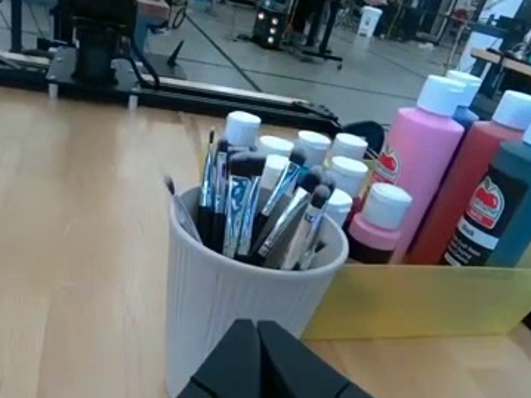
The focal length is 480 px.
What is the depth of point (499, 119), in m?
0.36
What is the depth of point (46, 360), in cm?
27.0
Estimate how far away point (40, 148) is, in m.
0.50
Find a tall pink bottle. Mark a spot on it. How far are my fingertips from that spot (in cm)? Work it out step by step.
Where the fingertips would meet: pixel (260, 341), depth ≈ 10.9 cm
Tall pink bottle: pixel (425, 135), depth ≈ 34.3 cm
Ahead = object depth − fingertip depth = 34.3 − 10.9 = 23.4 cm
Right of the fingertips ≈ 14.1 cm
Down from the fingertips ≈ -10.7 cm
Total distance = √(ahead² + right² + down²) = √(23.4² + 14.1² + (-10.7)²) = 29.3 cm
